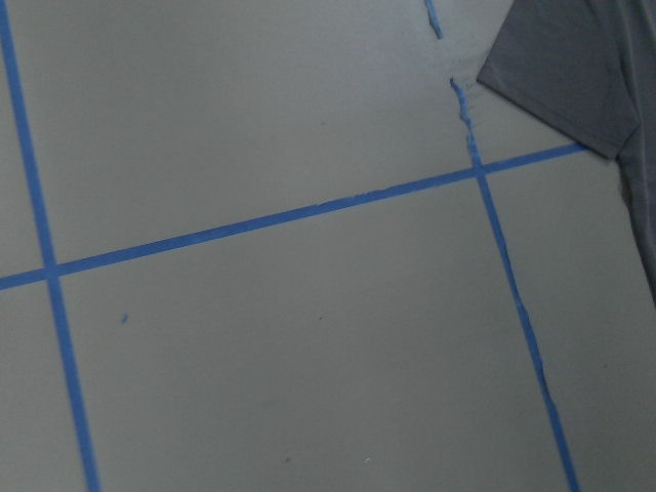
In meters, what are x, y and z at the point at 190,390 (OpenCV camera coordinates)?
(-0.118, 0.120, 0.406)

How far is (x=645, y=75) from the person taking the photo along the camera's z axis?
0.534m

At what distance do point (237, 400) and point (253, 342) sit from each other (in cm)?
5.0

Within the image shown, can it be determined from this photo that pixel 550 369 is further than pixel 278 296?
Yes

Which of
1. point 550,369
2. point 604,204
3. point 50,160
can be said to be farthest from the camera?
point 604,204

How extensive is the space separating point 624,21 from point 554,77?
0.123 meters

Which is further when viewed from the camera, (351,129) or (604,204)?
(604,204)

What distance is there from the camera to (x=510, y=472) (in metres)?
0.444

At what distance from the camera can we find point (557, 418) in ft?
1.505

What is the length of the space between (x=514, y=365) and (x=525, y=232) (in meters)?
0.132

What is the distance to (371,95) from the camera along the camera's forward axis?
472 millimetres

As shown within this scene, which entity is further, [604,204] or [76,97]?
[604,204]

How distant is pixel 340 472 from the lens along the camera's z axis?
418 millimetres

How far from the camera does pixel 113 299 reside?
1.329 ft

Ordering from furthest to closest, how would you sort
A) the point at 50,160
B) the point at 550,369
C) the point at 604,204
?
the point at 604,204 > the point at 550,369 > the point at 50,160

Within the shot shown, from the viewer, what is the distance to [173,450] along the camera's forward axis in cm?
39.7

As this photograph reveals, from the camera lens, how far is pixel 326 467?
1.366ft

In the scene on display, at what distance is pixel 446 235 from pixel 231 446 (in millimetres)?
275

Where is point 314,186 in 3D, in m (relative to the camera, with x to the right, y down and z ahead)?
(-0.014, -0.059, 0.449)

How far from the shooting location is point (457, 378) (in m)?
0.447

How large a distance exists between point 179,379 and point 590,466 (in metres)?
0.396

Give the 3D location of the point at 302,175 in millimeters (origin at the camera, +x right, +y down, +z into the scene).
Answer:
(-24, -69, 449)

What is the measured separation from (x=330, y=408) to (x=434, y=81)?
0.336 m
